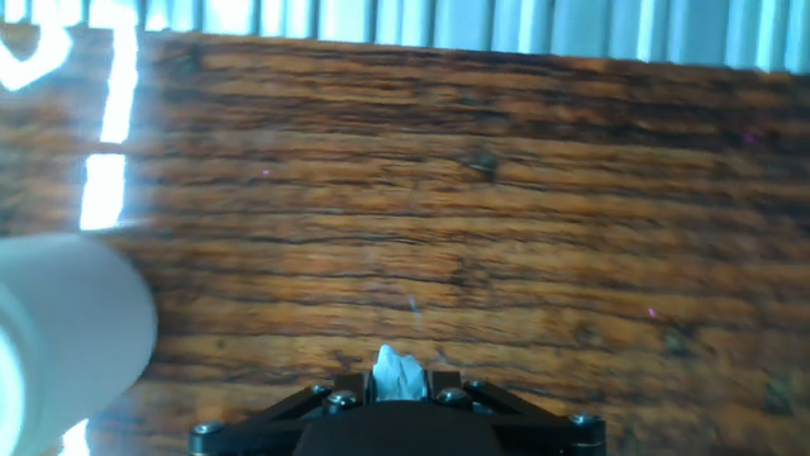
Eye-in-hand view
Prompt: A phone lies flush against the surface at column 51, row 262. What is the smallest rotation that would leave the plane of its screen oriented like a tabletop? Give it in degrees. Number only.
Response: 87

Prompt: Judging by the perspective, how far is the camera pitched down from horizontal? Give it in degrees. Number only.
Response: 85

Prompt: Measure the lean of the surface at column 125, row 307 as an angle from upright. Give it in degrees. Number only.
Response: 2

